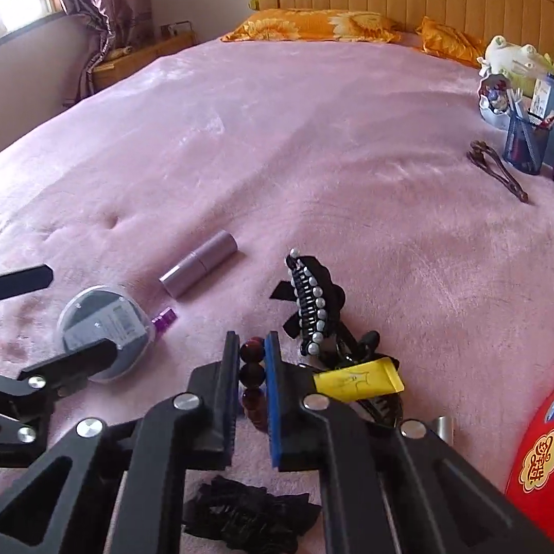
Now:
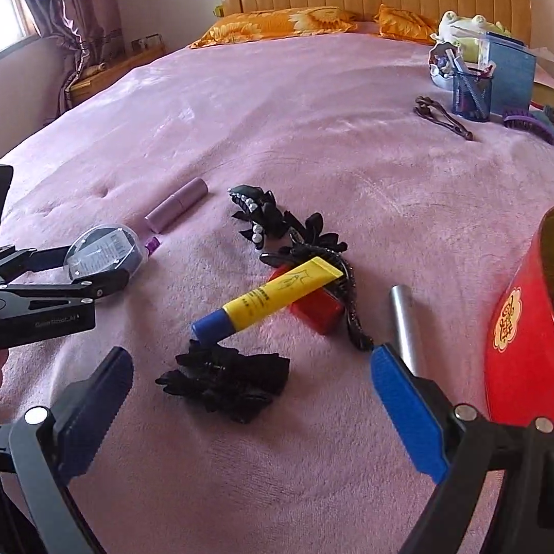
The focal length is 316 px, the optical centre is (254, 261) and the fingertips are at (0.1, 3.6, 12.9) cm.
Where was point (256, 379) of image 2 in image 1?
[282, 517]
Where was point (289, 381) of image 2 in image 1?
[316, 524]
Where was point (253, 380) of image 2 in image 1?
[278, 517]
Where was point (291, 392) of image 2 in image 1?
[316, 531]
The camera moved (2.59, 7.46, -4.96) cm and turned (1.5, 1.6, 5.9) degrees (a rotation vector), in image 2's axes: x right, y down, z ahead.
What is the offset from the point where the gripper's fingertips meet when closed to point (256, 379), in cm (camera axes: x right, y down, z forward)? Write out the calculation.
Match in image 1: (282, 517)
Lens distortion: too large to triangulate
Depth ~ 17.4 cm
Right of the camera ~ 0.1 cm
Down from the camera ~ 6.8 cm
Offset = (right, down, depth) - fingertips = (0.1, 6.8, 17.4) - (0.1, 3.6, 12.9) = (0.0, 3.2, 4.5) cm
Between the fingers? no
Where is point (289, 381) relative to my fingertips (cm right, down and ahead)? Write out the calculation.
Match in image 1: (316, 524)
Lens distortion: too large to triangulate
Depth ~ 18.0 cm
Right of the camera ~ 2.1 cm
Down from the camera ~ 7.2 cm
Offset = (right, down, depth) - fingertips = (2.1, 7.2, 18.0) - (0.1, 3.6, 12.9) = (2.0, 3.6, 5.1) cm
Between the fingers? no
